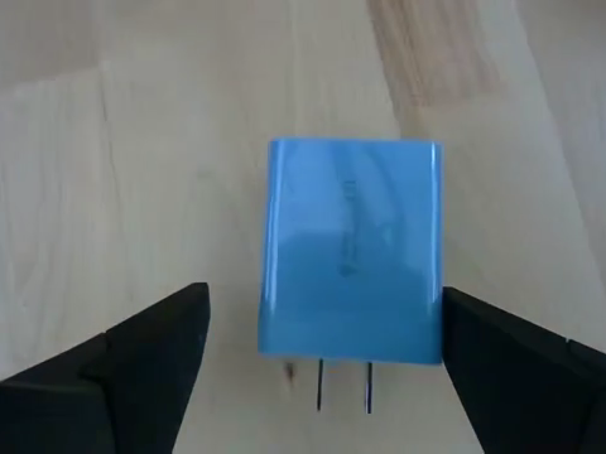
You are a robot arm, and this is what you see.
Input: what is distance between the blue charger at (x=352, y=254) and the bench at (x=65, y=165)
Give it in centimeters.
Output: 10.4 cm.
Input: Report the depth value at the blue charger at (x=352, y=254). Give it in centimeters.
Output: 9.8 cm.
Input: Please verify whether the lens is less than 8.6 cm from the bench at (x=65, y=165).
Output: No.
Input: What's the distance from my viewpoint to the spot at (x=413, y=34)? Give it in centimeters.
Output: 13.7 cm.
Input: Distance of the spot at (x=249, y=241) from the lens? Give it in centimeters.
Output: 12.9 cm.
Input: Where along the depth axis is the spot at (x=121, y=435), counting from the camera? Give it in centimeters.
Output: 6.1 cm.
